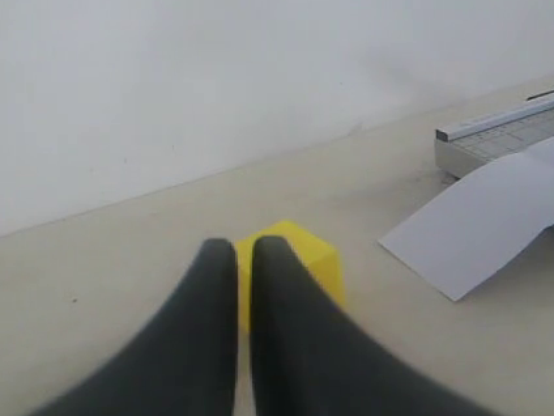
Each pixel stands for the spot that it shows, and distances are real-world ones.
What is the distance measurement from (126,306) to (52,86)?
241mm

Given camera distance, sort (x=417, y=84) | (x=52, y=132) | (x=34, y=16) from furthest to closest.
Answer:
(x=417, y=84) → (x=52, y=132) → (x=34, y=16)

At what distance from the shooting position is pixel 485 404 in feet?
1.296

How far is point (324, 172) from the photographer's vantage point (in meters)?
0.684

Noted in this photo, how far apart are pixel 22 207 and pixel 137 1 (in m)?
0.244

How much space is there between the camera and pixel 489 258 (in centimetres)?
49.8

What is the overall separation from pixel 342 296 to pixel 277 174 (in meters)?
0.249

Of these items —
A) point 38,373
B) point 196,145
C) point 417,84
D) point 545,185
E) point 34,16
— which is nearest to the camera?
point 38,373

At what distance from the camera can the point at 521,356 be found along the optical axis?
0.424 m

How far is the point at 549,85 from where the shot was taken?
824 millimetres

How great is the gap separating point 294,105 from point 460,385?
1.305 ft

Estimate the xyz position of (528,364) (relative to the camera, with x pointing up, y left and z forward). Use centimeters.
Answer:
(-9.5, -15.5, 41.8)

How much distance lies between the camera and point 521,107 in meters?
0.655

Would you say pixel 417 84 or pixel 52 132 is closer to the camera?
pixel 52 132

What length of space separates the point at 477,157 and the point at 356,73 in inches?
8.09

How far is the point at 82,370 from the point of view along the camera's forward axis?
0.455 m

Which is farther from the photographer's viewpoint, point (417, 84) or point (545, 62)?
point (545, 62)

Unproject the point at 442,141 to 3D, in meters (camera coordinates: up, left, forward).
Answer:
(0.065, -0.161, 0.626)

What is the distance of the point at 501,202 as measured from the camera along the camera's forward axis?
20.56 inches

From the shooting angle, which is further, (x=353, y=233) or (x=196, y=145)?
(x=196, y=145)

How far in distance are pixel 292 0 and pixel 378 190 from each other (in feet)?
0.740

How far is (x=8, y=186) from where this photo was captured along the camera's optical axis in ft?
2.074

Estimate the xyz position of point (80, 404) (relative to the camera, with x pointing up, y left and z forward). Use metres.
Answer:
(-0.019, 0.019, 0.063)
